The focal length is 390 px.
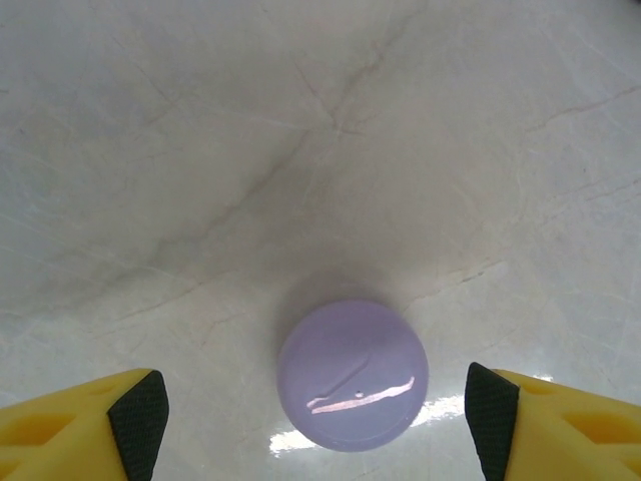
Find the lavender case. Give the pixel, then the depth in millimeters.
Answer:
[352, 376], 120 millimeters

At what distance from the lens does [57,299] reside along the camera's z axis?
132mm

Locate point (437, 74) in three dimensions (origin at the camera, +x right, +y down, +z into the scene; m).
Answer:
(0.041, -0.056, 0.132)

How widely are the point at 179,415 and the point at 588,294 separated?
6.11 inches

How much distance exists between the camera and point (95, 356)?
135 millimetres

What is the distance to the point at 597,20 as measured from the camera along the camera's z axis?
0.435ft

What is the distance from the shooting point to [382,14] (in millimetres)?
128

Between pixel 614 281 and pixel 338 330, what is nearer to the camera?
pixel 338 330

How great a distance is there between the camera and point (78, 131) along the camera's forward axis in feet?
0.415

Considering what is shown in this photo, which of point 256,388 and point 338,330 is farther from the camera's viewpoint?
point 256,388

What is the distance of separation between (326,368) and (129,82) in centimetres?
11.0

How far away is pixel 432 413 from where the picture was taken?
0.145 meters

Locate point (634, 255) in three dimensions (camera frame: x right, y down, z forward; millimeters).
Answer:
(118, 5, 143)

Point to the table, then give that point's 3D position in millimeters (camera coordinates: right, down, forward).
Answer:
(300,120), at (-5, -40, 131)

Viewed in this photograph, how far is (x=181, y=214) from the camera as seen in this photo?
0.432ft

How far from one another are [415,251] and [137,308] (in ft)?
0.321

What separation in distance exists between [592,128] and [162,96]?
14.8 centimetres

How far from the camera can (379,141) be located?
133 mm
